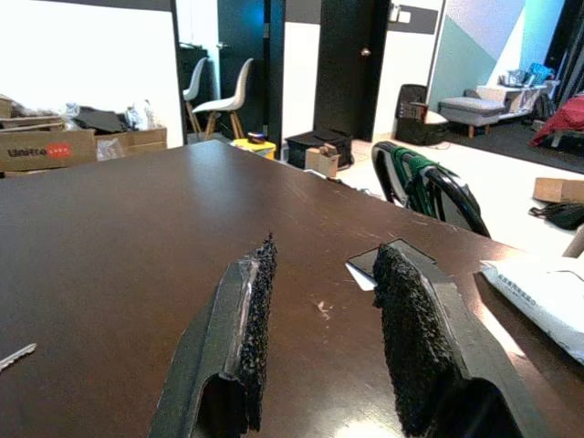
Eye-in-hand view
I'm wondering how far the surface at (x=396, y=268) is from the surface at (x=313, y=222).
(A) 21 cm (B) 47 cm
(B) 47 cm
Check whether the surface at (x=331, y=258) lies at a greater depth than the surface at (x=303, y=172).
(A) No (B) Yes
(A) No
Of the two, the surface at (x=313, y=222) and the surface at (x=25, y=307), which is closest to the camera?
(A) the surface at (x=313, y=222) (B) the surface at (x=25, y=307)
(B) the surface at (x=25, y=307)
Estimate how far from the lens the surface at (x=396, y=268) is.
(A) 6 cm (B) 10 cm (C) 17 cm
(B) 10 cm
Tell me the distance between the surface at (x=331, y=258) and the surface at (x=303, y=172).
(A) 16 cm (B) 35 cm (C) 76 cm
(B) 35 cm
